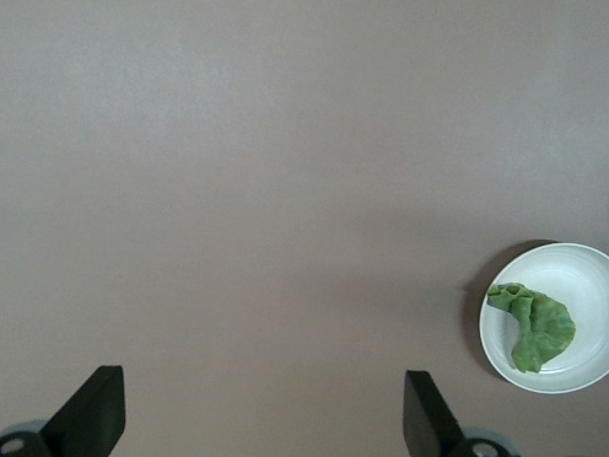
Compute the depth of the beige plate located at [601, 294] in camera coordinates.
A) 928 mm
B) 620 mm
B) 620 mm
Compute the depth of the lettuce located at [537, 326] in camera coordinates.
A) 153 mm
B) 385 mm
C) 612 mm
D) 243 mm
C) 612 mm
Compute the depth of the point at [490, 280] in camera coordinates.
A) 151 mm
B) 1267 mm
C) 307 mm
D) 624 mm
D) 624 mm
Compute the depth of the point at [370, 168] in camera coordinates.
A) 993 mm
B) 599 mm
B) 599 mm
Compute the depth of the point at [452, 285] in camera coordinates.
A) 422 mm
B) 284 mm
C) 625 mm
C) 625 mm
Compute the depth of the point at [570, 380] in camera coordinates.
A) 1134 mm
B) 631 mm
B) 631 mm
